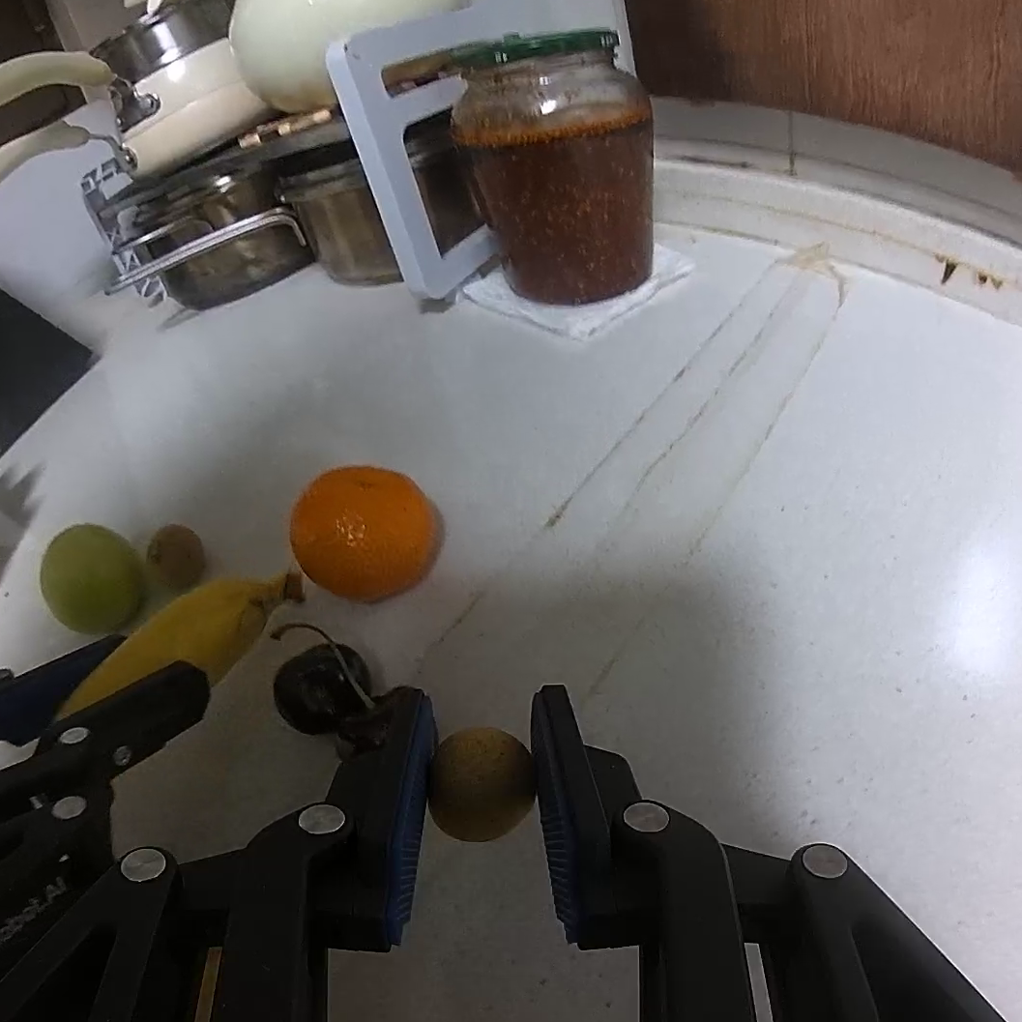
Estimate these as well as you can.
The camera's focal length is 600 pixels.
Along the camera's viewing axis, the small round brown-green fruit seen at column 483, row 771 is 0.102 metres out.
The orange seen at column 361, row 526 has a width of 0.048 metres.
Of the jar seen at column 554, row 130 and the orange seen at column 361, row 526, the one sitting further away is the jar.
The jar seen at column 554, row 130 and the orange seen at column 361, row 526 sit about 0.195 metres from each other.
